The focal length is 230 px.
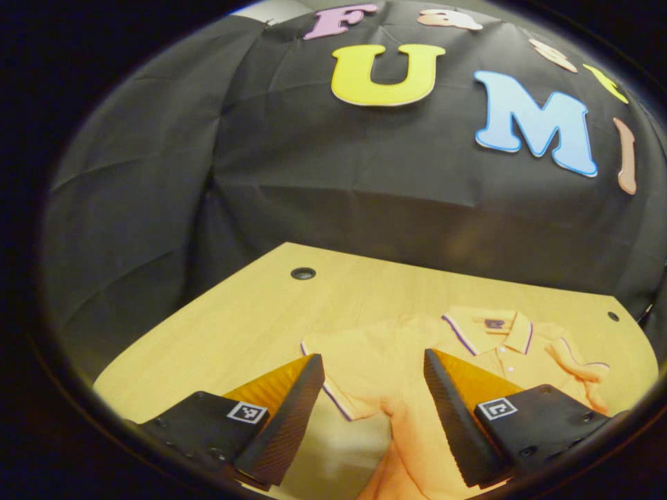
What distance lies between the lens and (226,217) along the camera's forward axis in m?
0.778

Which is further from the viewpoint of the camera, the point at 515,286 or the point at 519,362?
the point at 515,286

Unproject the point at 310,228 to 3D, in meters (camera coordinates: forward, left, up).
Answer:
(0.664, 0.069, 0.074)

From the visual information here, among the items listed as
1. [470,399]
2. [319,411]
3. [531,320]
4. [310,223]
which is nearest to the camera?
[470,399]

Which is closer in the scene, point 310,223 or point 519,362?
point 519,362

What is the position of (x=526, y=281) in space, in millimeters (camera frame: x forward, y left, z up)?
(451, -543, -102)

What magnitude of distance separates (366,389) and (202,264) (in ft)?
2.898

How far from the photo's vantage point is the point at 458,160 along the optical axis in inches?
17.20

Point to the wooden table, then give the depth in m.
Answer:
[240,312], 0.366 m

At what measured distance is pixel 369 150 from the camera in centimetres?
51.5

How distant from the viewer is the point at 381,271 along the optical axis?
0.514m

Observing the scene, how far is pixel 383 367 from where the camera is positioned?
0.827 ft

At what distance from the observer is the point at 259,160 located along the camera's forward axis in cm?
64.4

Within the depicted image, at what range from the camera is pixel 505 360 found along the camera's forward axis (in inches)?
8.38

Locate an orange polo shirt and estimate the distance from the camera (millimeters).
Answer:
(406,361), 256 millimeters

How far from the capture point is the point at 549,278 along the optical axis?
0.409 metres

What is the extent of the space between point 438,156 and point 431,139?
5.3 cm

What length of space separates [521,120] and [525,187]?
215mm

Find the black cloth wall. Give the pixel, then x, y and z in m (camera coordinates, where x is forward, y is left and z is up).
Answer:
(379, 195), at (0.547, -0.113, 0.160)

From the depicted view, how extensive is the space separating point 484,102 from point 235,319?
79.1 cm
